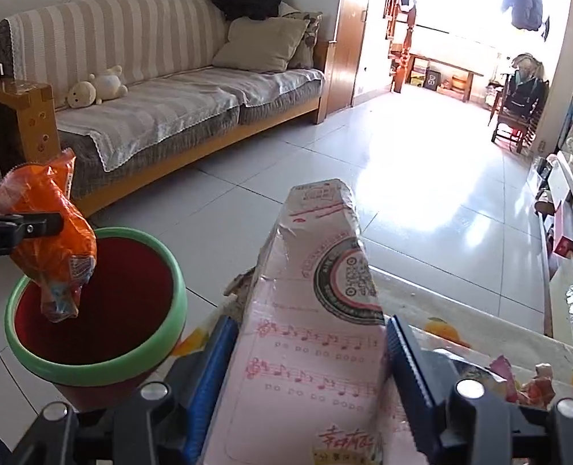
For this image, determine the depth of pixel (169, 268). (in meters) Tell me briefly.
Estimated at 0.42 m.
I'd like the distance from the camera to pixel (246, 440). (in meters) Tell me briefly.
The camera is 0.08 m from pixel (246, 440).
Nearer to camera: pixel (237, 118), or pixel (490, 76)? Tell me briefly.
It's pixel (237, 118).
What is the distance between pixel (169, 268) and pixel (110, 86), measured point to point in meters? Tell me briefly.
Close to 1.20 m.
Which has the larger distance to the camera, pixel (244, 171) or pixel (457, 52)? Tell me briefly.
Pixel (457, 52) is more distant.
